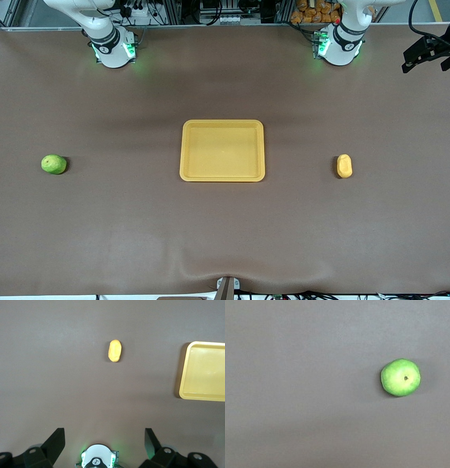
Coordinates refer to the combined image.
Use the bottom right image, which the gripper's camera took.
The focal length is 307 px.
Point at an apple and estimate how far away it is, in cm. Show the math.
Location: (400, 378)
Endpoints: (382, 387), (418, 369)
Span in the image = √((418 - 382)² + (387 - 369)²) = 40 px
True span ≈ 8.0 cm
Distance = focal length × true span / span in the image = 307 × 8.0 / 40 = 61.4 cm
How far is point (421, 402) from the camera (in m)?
0.675
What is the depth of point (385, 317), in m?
0.639
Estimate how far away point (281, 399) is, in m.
0.655
